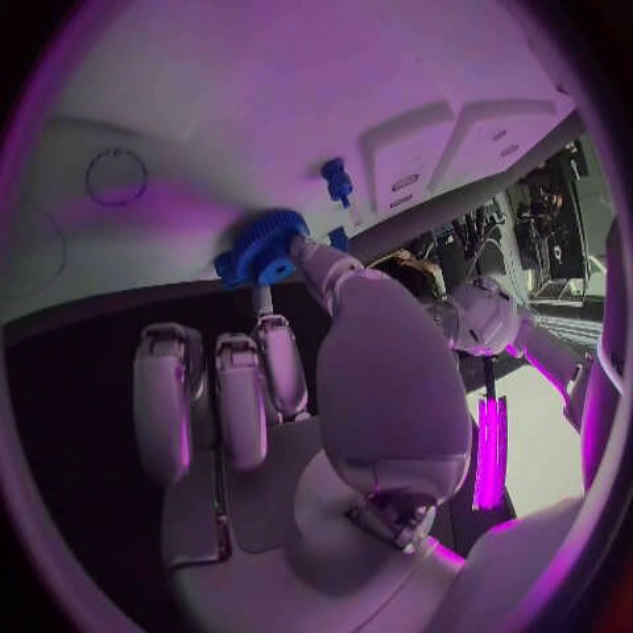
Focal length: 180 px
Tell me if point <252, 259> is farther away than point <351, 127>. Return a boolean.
True
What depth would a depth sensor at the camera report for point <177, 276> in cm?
11.9 centimetres.
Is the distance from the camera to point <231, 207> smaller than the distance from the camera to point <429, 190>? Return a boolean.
True
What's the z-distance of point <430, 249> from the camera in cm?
116.7 centimetres.
